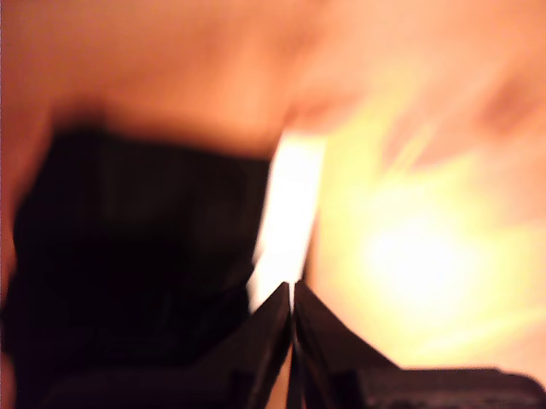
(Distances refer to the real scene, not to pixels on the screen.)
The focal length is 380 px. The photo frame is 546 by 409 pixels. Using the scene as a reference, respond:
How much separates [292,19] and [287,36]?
0.46 inches

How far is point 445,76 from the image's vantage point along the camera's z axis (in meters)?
0.24

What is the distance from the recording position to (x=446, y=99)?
0.24 meters

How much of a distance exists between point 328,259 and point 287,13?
0.522ft

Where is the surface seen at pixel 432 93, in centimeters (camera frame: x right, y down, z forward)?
(9.3, -7.4, 24.0)

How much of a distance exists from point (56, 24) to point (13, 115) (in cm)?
6.7

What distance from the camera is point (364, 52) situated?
244 mm

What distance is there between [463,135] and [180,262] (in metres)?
0.19

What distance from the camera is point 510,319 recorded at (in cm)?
22.8

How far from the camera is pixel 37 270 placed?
0.24 m

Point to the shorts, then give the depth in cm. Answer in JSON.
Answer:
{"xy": [136, 239], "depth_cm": 24.0}

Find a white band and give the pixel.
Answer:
(287, 213)

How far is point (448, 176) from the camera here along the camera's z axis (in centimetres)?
23.6

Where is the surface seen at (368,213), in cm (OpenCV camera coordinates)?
(5.3, 0.1, 23.7)

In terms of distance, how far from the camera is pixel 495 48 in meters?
0.24

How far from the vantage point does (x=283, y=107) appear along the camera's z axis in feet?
0.80
